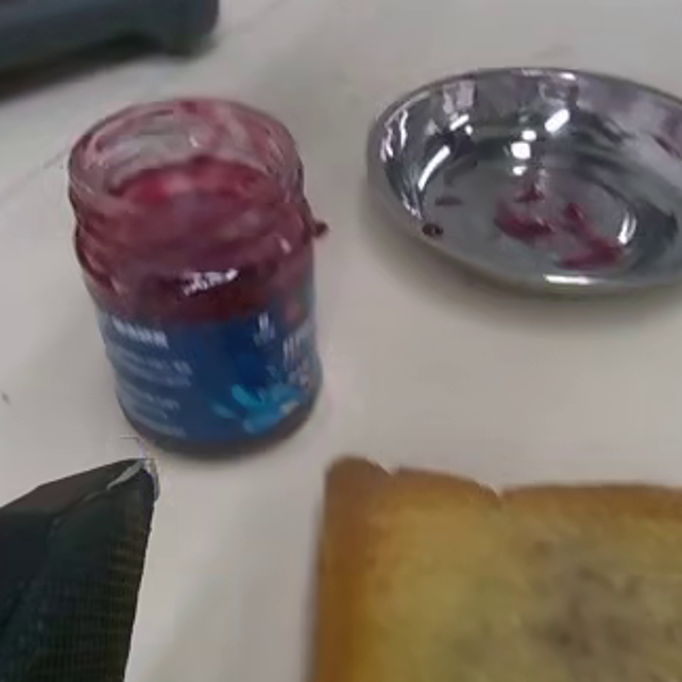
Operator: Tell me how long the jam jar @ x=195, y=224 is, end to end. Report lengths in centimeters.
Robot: 8.8 cm
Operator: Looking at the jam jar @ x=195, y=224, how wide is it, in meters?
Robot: 0.054 m
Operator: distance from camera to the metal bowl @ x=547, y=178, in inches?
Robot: 12.9 in
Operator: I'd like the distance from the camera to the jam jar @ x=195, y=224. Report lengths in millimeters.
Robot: 183 mm
